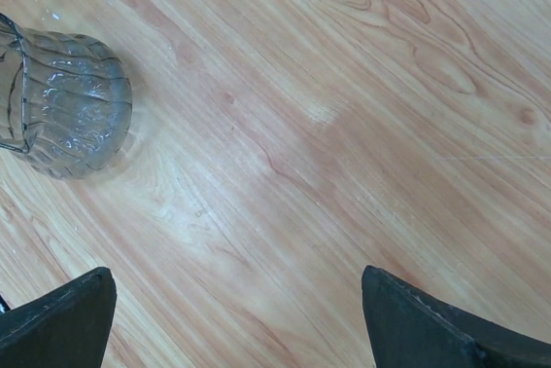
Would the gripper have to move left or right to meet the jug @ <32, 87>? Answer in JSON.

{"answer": "left"}

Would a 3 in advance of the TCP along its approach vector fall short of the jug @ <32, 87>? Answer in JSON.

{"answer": true}

